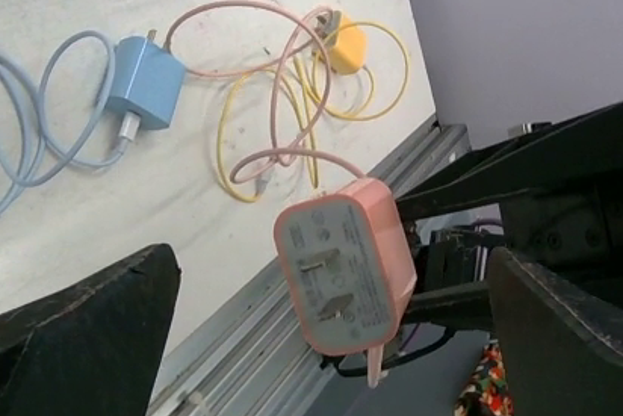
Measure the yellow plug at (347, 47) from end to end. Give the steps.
Physical size ≈ 5.6 cm
Edge pixels: (335, 11), (355, 71)
Apparent size = √((355 − 335)² + (71 − 11)²) = 63 px
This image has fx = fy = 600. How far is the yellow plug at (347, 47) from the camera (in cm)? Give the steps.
Depth = focal length × physical size / apparent size = 600 × 5.6 / 63 = 53.3 cm
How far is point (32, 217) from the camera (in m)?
0.321
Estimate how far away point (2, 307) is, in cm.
30.6
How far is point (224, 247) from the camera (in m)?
0.439
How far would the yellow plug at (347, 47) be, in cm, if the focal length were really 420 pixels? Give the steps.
Depth = focal length × physical size / apparent size = 420 × 5.6 / 63 = 37.3 cm
